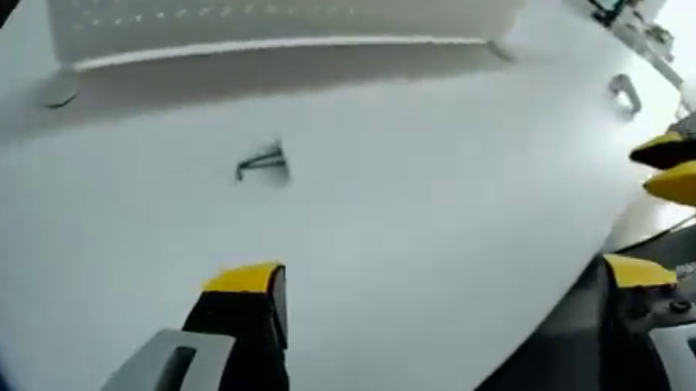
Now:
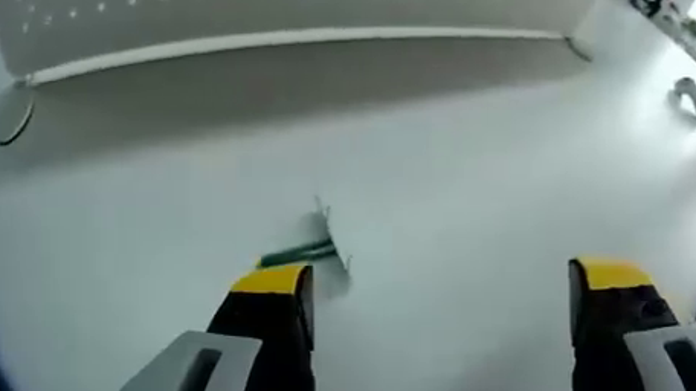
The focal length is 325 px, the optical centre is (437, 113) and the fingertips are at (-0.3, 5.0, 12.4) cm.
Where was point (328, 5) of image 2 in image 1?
[293, 21]
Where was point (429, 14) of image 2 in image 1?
[373, 26]
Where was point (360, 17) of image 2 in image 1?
[317, 30]
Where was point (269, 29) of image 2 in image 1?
[250, 39]
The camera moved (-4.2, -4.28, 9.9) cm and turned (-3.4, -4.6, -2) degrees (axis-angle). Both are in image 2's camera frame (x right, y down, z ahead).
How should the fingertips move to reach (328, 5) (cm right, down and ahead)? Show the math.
Match in image 1: (293, 21)
Lens distortion: too large to triangulate
Depth by eye ≈ 23.4 cm
Right of the camera ≈ -8.5 cm
Down from the camera ≈ -8.5 cm
Offset = (right, down, depth) − fingertips = (-8.5, -8.5, 23.4) − (-0.3, 5.0, 12.4) = (-8.2, -13.5, 11.0) cm
Would the fingertips close on that exact spot? no
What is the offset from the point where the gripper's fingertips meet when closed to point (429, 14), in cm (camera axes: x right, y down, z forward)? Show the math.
Match in image 1: (373, 26)
Lens distortion: too large to triangulate
Depth by eye ≈ 30.1 cm
Right of the camera ≈ -0.7 cm
Down from the camera ≈ -9.5 cm
Offset = (right, down, depth) − fingertips = (-0.7, -9.5, 30.1) − (-0.3, 5.0, 12.4) = (-0.4, -14.5, 17.7) cm
Would the fingertips close on that exact spot? no
